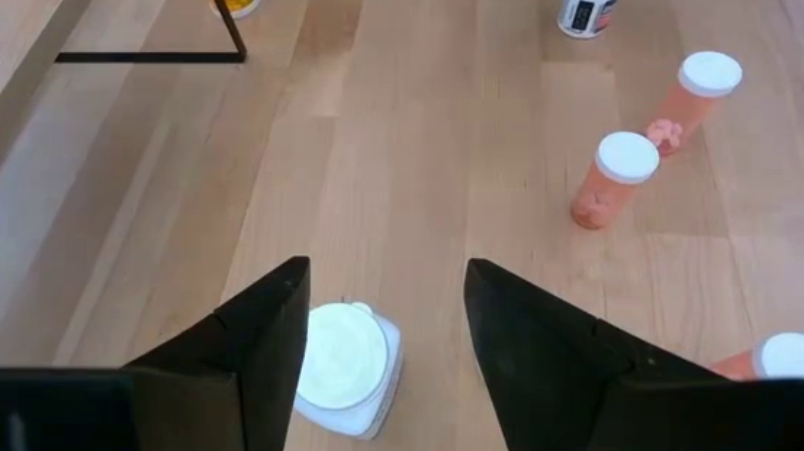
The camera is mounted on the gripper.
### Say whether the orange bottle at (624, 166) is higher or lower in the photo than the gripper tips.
Higher

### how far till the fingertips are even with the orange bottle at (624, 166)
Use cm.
About 12.3 cm

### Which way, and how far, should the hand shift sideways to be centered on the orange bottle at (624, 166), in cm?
Right by 12.4 cm

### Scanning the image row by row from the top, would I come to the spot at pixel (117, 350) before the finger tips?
No

